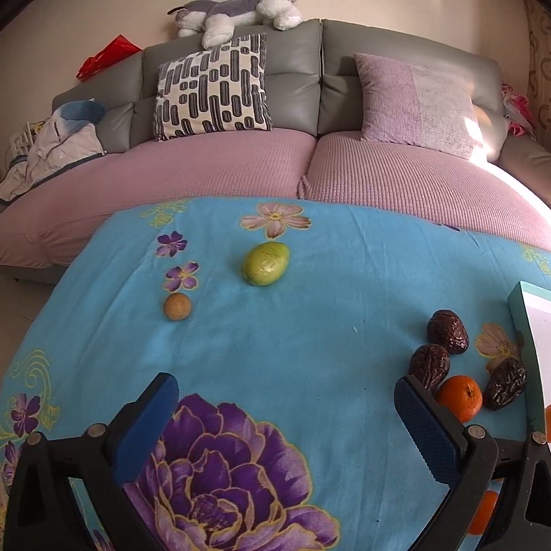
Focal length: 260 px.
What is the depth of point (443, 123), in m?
0.498
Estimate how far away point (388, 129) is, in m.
0.548
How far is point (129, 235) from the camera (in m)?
0.312
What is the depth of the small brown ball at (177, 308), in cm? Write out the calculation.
Real span ≈ 2.6 cm
Edge pixels: (173, 292), (180, 320)
Span in pixels = sqrt((180 - 173)^2 + (320 - 292)^2) = 29 px
Depth = focal length * real span / span in pixels = 260 * 2.6 / 29 = 23.3 cm
